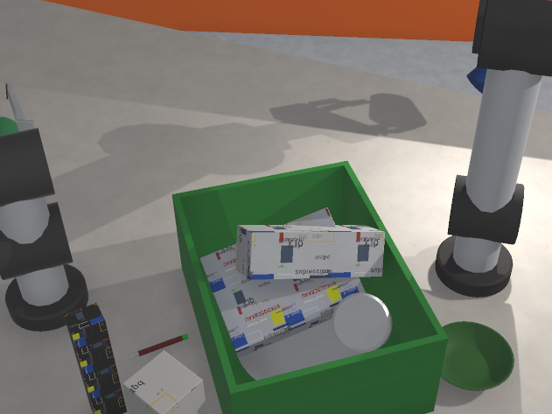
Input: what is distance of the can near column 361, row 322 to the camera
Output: 114 cm
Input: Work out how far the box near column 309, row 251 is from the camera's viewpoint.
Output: 117 cm
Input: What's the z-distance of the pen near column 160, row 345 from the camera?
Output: 128 cm
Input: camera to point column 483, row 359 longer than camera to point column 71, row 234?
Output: nope
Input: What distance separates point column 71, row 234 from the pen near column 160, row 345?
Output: 33 cm
